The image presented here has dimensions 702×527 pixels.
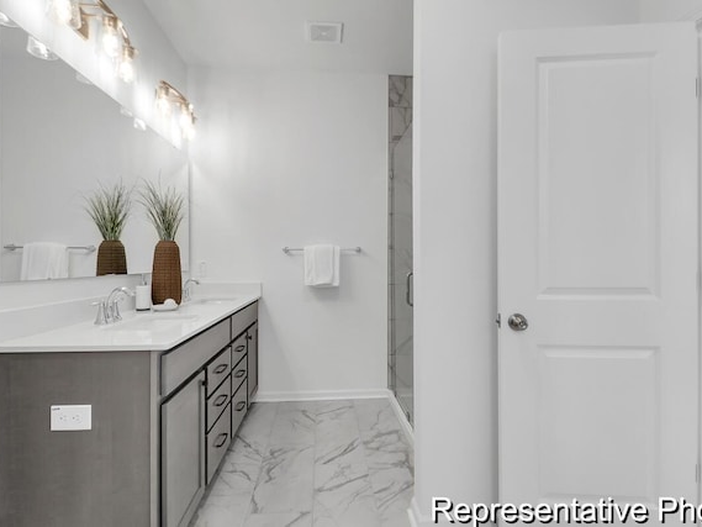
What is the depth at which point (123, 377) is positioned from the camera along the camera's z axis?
4.44 feet

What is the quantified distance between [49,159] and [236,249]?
1.61 metres

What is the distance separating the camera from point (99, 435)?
1.34 meters

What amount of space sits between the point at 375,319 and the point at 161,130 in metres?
2.03

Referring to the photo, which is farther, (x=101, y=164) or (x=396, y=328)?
(x=396, y=328)

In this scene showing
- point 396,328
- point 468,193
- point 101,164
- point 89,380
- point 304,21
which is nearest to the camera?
point 89,380

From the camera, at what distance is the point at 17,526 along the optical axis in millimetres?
1326

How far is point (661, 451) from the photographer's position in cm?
146

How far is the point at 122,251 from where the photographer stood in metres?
2.17

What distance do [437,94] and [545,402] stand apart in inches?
49.0

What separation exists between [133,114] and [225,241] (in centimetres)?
112

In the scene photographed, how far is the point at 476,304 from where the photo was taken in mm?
1630

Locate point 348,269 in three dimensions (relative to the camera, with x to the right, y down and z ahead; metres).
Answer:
(-0.02, 0.05, 3.28)

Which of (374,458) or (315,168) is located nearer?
(374,458)

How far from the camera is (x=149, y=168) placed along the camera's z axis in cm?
252

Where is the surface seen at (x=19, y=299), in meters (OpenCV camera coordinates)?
(-1.19, 0.13, 1.51)

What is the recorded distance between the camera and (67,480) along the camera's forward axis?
133 cm

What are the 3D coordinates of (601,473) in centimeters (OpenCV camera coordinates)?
(92, 77, 149)

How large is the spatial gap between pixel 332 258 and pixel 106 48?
72.5 inches

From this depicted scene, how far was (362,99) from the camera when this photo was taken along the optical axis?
3.28 metres

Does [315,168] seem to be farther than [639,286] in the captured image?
Yes

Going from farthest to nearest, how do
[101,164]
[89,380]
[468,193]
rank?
1. [101,164]
2. [468,193]
3. [89,380]

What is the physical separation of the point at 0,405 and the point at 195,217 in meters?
2.04
